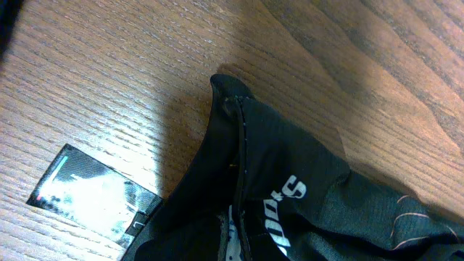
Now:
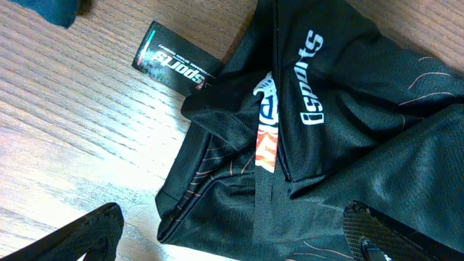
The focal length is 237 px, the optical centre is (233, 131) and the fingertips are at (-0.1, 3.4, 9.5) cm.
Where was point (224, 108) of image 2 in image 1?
out of view
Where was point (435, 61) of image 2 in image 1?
[412, 200]
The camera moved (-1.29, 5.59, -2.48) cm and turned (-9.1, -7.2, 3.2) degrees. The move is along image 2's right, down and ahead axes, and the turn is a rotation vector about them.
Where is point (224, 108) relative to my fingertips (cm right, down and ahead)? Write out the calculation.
Same point in image 1: out of view, so can't triangulate
Depth by eye: about 13.0 cm
Right of the camera = (x - centre x) * depth / focal length = (224 - 233) * 13.0 / 237 = -0.5 cm
Down from the camera = (y - centre y) * depth / focal length = (108 - 131) * 13.0 / 237 = -1.3 cm
Offset = (right, down, depth) - fingertips = (-0.5, -1.3, 13.0) - (-0.1, 3.4, 9.5) = (-0.4, -4.7, 3.5) cm
Would closing now pinch that exact spot? no
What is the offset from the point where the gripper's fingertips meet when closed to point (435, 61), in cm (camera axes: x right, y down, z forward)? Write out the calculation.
Same point in image 1: (412, 200)
Lens distortion: small
Corrected for the turn = (412, 200) rotated by (9.1, 7.2, -3.2) degrees = (460, 154)
Parallax in y = 154 - 61 = 93 px
Pixels from centre = 154 - 131 = 23 px
Depth = (focal length * move down - pixels from centre * move ahead) / parallax = (237 * 5.59 - 23 * (-2.48)) / 93 = (1324.83 - (-57.04)) / 93 = 1381.87 / 93 = 14.9 cm
Right of the camera: about 12.9 cm
Down from the camera: about -4.4 cm
Offset = (right, down, depth) - fingertips = (12.9, -4.4, 14.9) - (-0.1, 3.4, 9.5) = (13.0, -7.8, 5.4) cm
Would closing now pinch that exact spot? no
